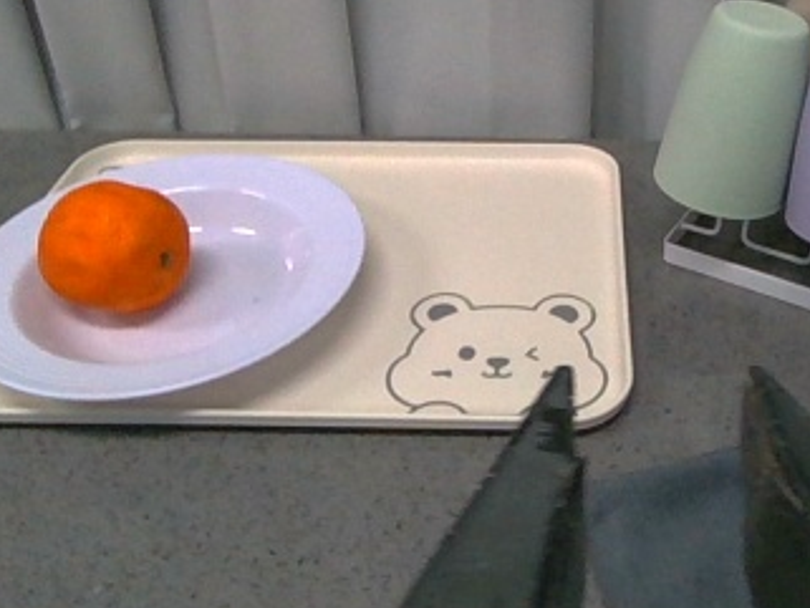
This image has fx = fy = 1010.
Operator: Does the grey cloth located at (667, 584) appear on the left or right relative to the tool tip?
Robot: Right
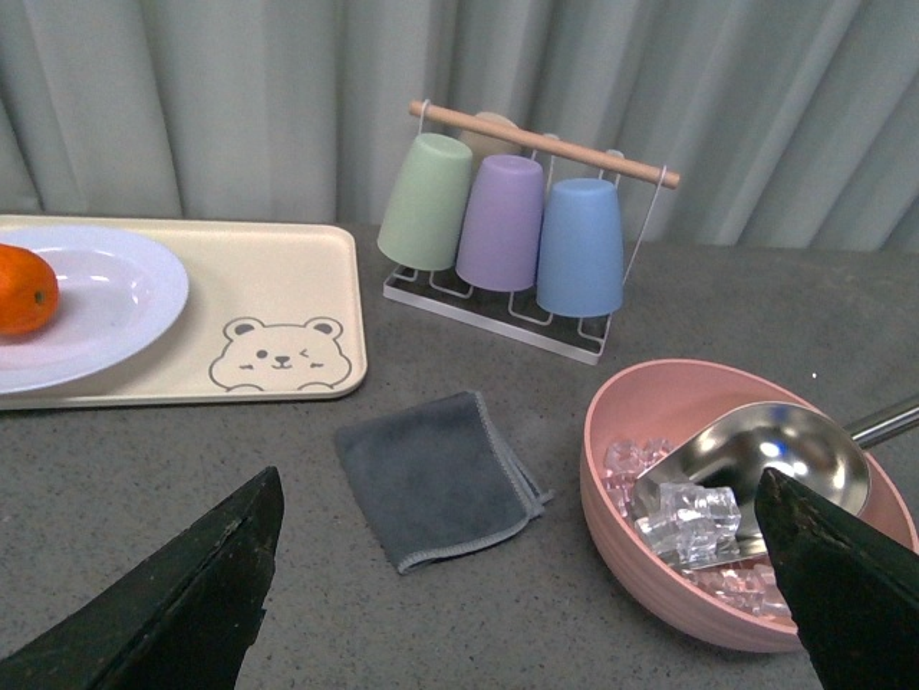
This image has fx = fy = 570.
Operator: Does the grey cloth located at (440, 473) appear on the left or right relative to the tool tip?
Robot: Left
